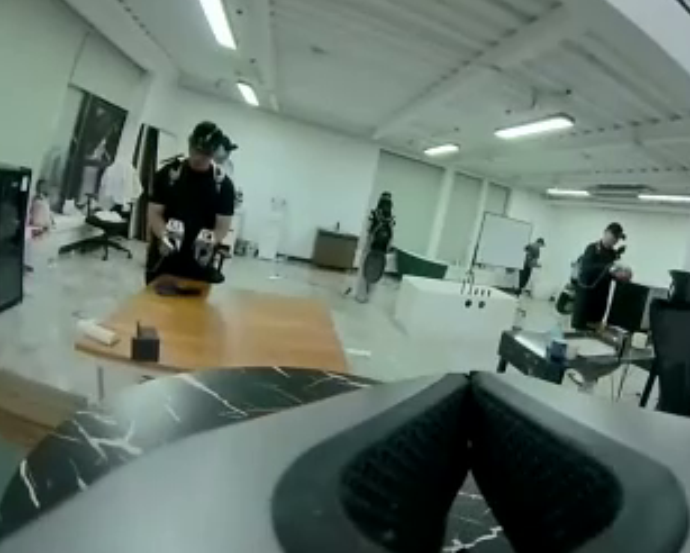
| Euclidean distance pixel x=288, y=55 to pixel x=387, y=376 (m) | 3.67 |
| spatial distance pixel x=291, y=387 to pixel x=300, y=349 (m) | 0.91 |
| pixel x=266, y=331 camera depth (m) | 1.86 |
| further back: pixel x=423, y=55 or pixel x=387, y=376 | pixel x=387, y=376 |
